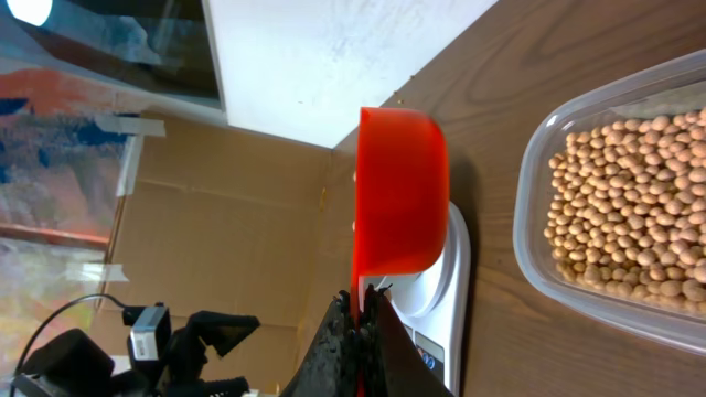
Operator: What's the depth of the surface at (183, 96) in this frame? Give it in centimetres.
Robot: About 112.5 cm from the camera.
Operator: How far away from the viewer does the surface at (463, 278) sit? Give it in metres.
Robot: About 0.369 m.
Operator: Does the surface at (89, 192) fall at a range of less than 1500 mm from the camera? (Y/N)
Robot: Y.
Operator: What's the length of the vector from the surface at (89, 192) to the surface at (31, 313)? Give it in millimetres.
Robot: Somewhere around 364 mm.
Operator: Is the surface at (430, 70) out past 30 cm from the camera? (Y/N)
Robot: Y.
